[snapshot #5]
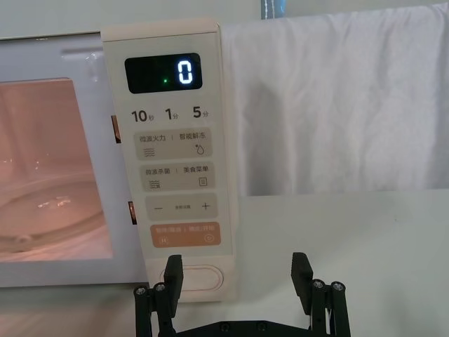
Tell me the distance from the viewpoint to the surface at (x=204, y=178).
Roughly 21.9 centimetres
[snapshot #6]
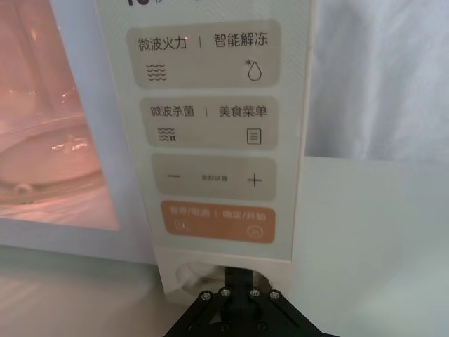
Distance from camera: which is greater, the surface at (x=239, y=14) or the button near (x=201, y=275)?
The button near (x=201, y=275)
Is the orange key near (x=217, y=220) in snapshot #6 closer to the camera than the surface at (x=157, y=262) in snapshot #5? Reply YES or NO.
YES
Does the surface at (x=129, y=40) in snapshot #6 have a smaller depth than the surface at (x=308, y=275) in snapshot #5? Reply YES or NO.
YES
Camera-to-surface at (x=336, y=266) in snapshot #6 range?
Roughly 22.2 centimetres
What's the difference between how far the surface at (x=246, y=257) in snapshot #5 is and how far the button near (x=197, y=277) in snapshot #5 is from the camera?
Roughly 8.8 centimetres
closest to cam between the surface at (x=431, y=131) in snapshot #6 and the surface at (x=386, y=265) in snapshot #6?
The surface at (x=386, y=265) in snapshot #6
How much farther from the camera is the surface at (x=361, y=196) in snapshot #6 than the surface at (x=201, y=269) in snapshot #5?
4.9 centimetres
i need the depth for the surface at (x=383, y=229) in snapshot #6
Roughly 25.5 centimetres
